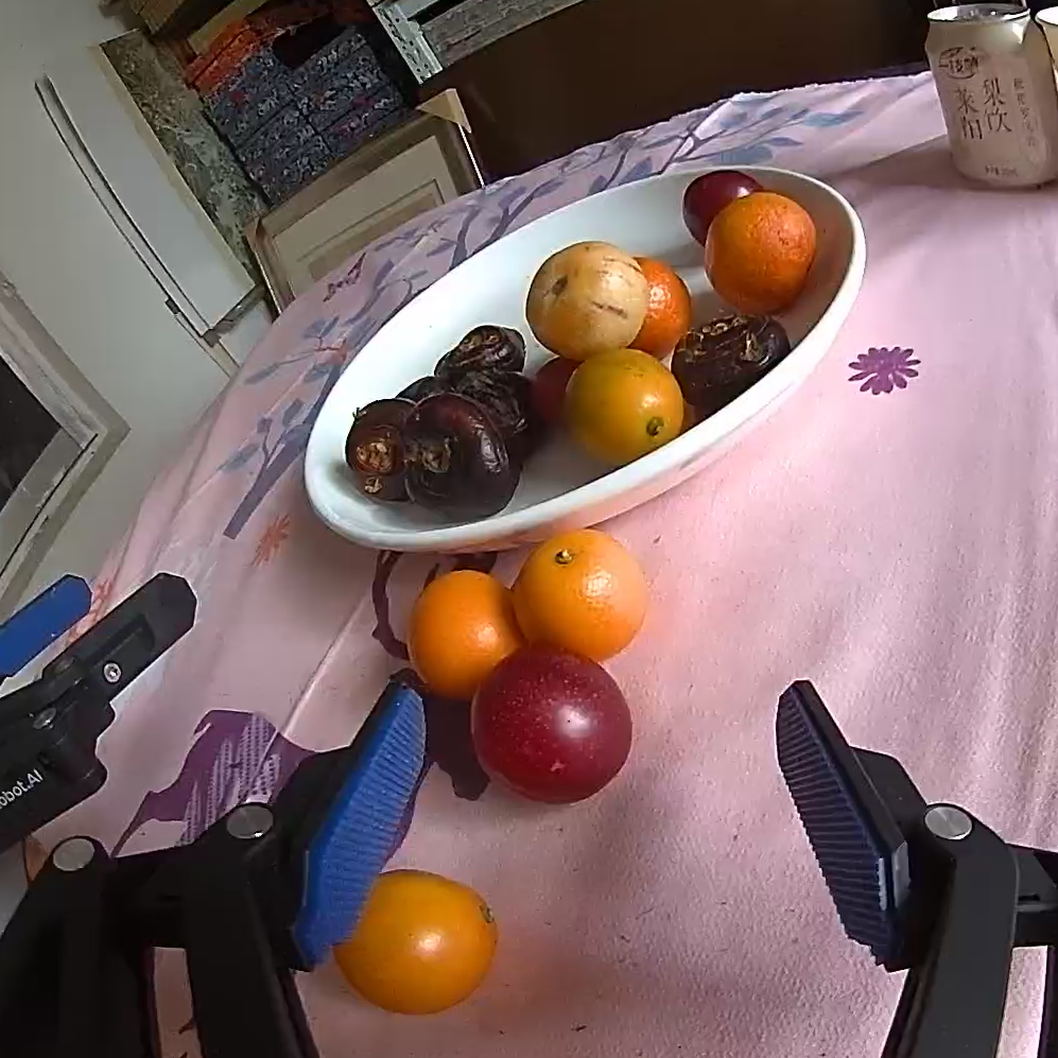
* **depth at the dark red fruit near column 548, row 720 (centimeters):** 14
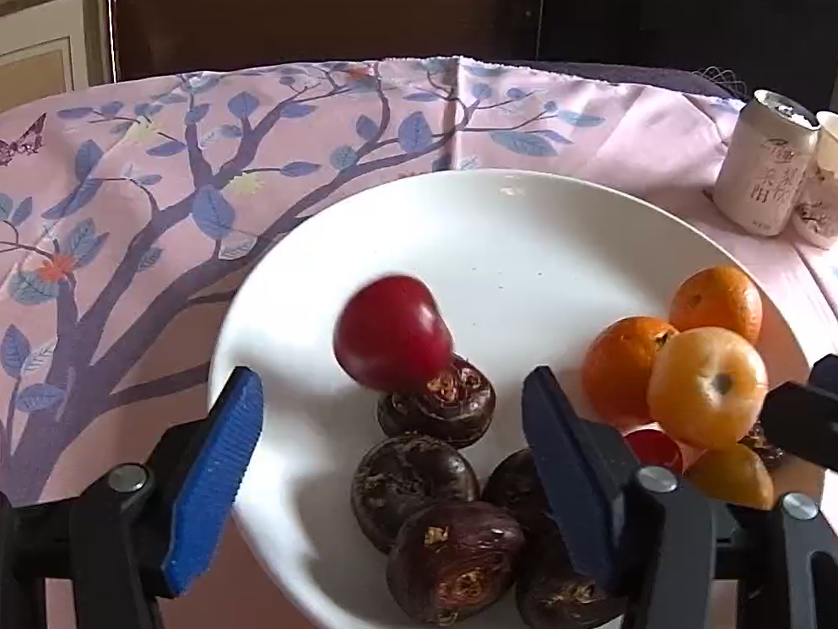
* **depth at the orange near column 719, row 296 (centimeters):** 19
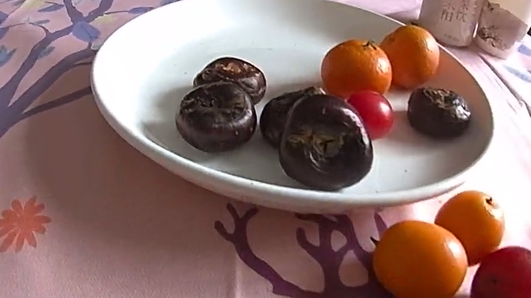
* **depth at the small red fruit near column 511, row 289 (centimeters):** 13
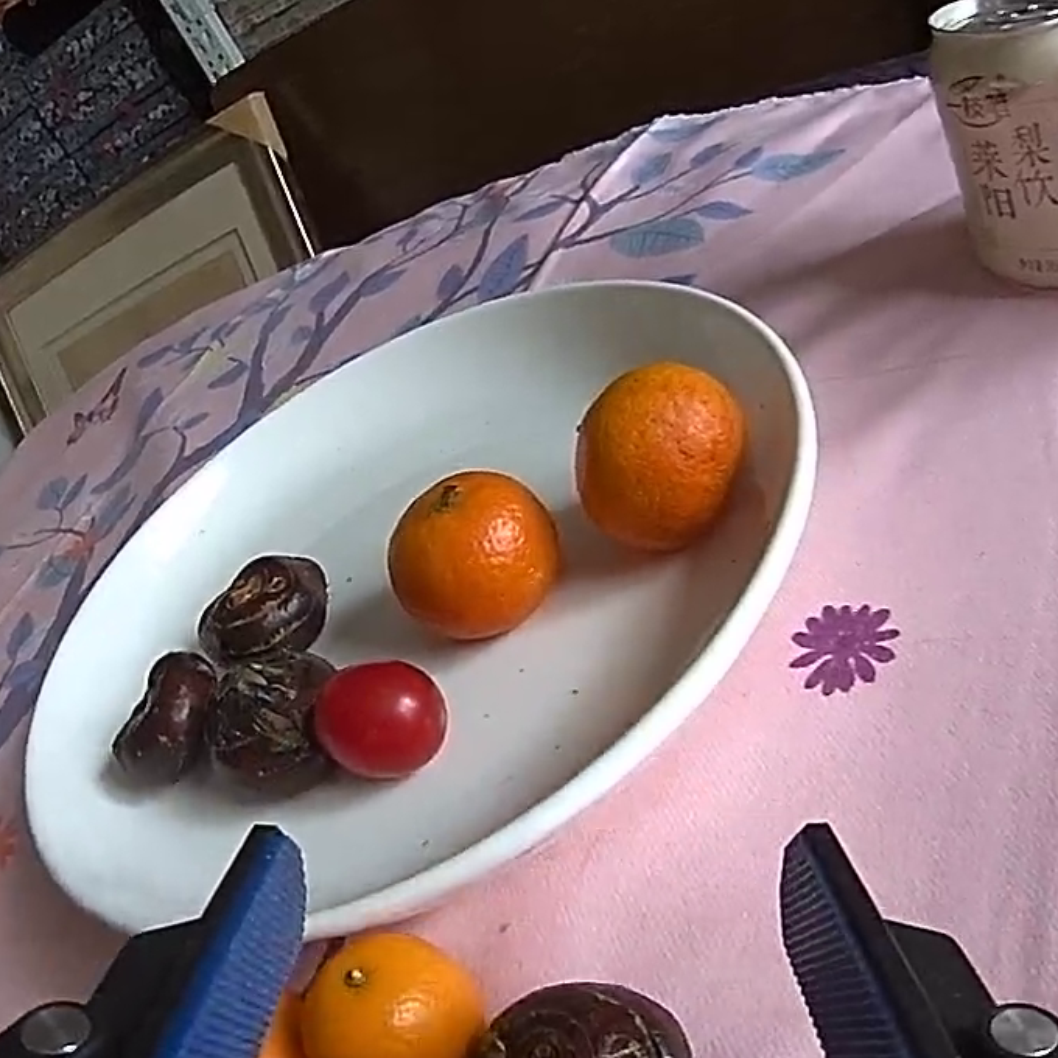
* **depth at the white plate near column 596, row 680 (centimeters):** 23
